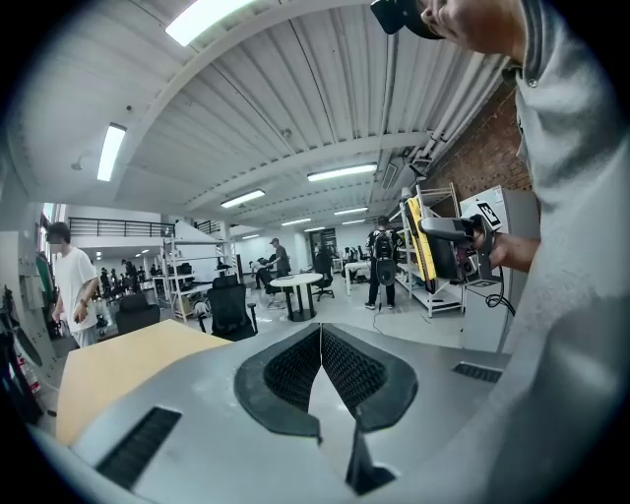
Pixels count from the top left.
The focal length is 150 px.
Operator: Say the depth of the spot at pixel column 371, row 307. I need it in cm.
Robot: 250.3
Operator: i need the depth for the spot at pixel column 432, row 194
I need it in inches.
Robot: 67.5
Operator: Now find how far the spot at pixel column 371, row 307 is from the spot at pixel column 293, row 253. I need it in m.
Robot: 3.560
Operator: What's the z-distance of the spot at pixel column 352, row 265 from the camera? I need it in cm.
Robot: 340.5
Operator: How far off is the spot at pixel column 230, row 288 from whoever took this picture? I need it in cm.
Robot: 169.1
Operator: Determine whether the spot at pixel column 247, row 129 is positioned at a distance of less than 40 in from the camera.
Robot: no
